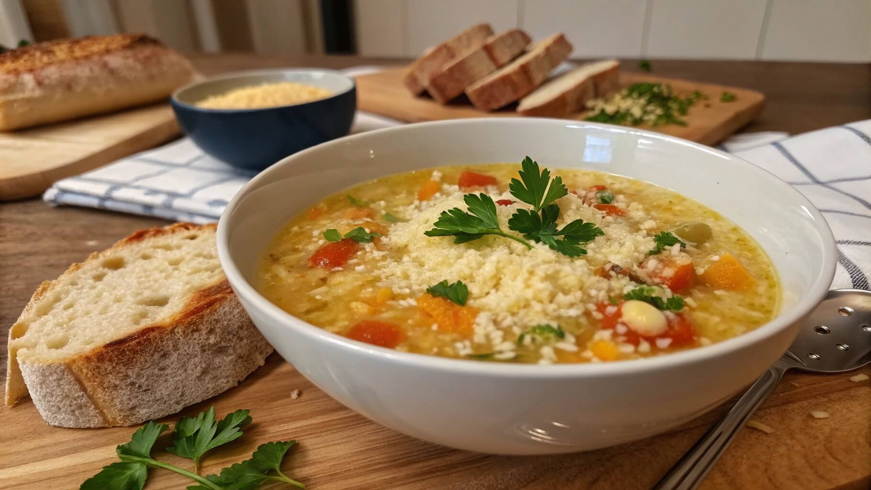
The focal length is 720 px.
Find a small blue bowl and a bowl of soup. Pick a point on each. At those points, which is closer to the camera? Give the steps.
Small blue bowl: pixel (266, 124), depth ≈ 38.7 cm
Bowl of soup: pixel (522, 279), depth ≈ 21.8 cm
Compare the depths: 21.8 < 38.7
Answer: bowl of soup
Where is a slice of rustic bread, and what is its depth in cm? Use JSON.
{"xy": [134, 333], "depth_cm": 25.2}
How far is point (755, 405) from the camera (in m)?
0.23
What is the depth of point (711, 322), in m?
0.22
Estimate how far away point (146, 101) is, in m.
0.54
